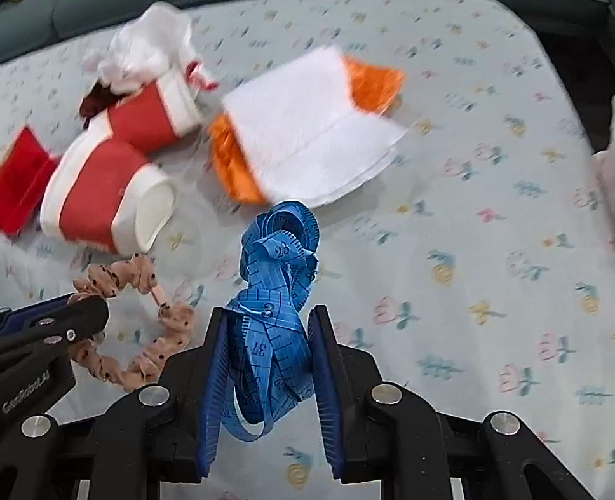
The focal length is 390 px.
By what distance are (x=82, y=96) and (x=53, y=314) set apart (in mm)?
324

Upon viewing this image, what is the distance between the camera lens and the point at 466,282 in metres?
0.211

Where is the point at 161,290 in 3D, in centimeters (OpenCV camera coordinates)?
(-8.9, 2.5, 22.9)

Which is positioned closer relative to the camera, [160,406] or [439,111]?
[160,406]

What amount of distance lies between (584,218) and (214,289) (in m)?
0.244

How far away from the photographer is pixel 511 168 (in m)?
0.241

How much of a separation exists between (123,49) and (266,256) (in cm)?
23.3

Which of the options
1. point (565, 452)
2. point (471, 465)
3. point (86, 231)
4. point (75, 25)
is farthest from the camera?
point (75, 25)

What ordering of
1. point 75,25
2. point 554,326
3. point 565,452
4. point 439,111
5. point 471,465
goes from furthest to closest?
point 75,25, point 439,111, point 554,326, point 565,452, point 471,465

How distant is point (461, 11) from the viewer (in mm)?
337

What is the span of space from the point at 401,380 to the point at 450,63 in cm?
25.9

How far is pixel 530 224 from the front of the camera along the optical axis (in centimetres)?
22.0

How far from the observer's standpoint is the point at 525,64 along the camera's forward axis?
287 millimetres

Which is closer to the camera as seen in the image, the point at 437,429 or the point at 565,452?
the point at 437,429

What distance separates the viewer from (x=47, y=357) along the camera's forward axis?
10.4cm

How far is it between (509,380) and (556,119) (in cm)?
20.4

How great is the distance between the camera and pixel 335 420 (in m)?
0.078

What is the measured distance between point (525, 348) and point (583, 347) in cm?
4.0

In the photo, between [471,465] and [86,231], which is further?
[86,231]

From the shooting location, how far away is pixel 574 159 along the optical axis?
0.236 meters

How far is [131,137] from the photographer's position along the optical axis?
27.1 centimetres

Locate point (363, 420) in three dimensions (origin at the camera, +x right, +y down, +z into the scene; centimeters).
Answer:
(1.2, 3.6, 7.8)

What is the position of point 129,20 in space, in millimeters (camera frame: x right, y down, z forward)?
(-409, -538, 745)
